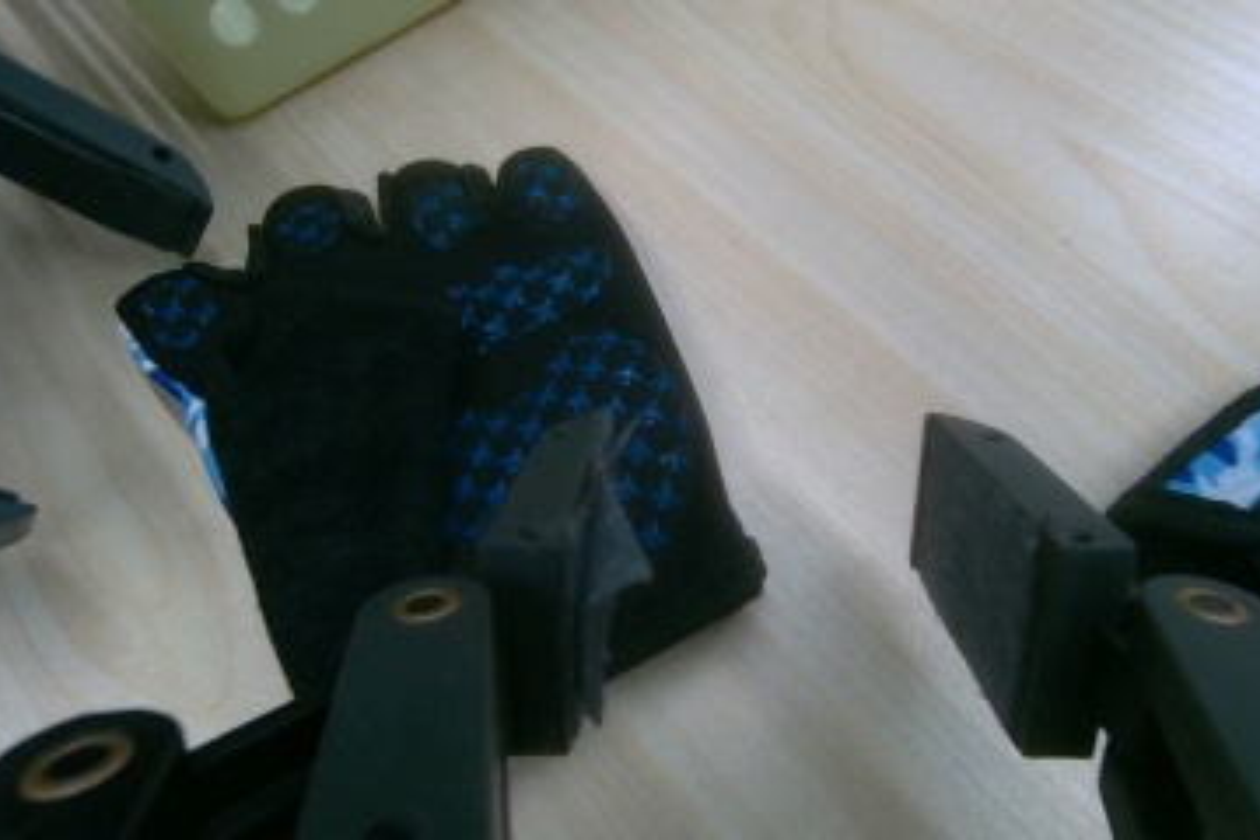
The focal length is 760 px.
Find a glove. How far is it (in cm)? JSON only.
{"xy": [372, 362], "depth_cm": 13.4}
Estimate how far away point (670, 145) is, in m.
0.17
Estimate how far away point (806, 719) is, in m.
0.12
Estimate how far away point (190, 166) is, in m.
0.15
